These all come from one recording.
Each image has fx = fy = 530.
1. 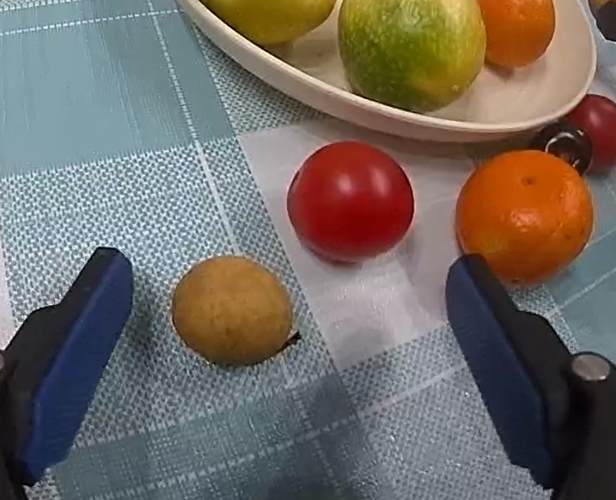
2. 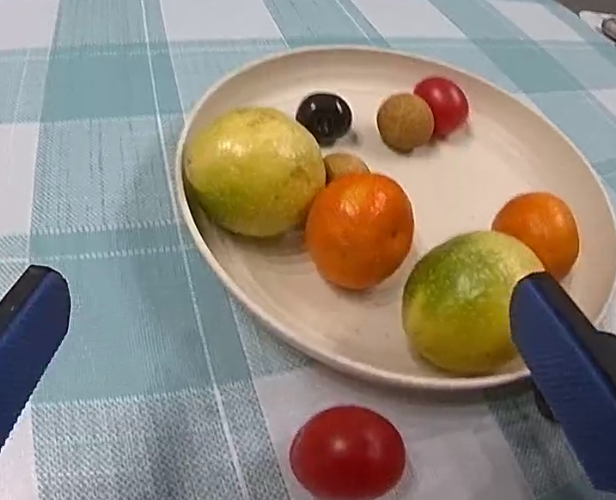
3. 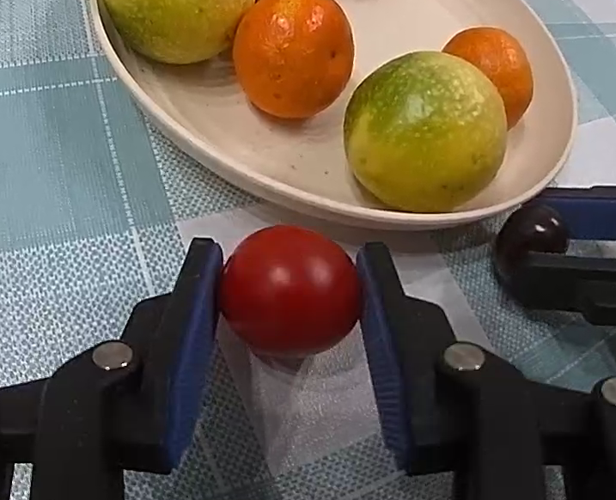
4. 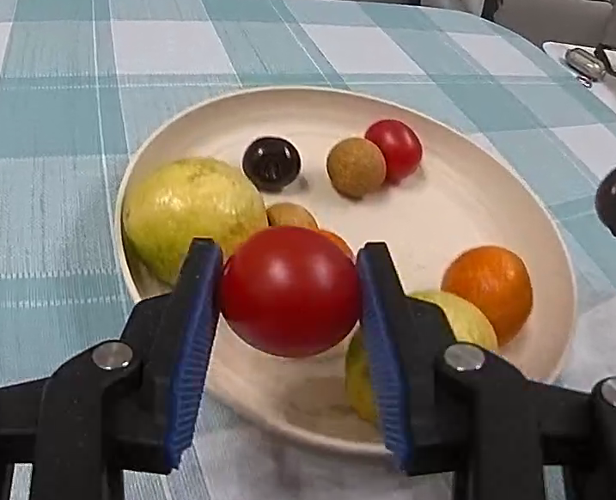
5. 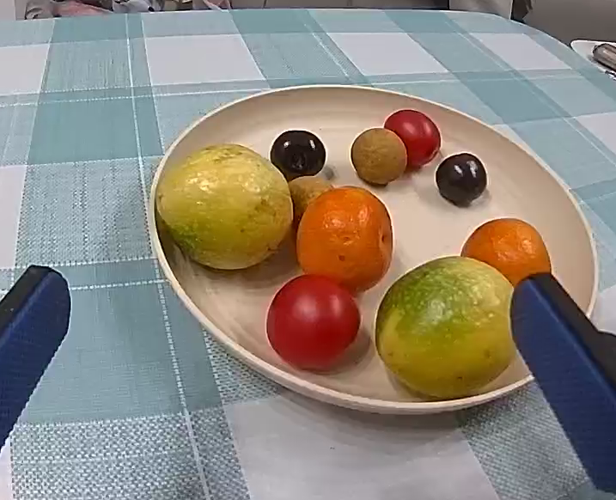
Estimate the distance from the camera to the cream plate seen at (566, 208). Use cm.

23.9 cm

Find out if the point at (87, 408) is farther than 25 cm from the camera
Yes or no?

no

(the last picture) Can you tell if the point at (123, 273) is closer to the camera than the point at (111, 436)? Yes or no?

no

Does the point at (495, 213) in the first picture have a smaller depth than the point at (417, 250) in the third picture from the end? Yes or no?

yes

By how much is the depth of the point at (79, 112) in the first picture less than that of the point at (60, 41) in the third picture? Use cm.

2.2 cm

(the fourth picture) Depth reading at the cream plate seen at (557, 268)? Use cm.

22.6 cm

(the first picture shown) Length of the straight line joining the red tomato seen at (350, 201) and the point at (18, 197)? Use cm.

8.9 cm

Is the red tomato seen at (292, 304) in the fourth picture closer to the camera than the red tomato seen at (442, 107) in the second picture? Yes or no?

yes

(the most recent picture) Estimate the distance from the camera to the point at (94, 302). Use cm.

19.6 cm

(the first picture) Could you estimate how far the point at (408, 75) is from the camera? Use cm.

13.9 cm

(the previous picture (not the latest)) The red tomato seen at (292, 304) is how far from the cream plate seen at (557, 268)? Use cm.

16.7 cm

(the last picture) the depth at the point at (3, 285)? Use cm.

19.2 cm

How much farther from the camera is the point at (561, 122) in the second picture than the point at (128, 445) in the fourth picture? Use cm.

24.2 cm

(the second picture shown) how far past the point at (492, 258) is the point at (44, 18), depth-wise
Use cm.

13.4 cm

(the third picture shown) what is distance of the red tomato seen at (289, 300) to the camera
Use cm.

10.7 cm

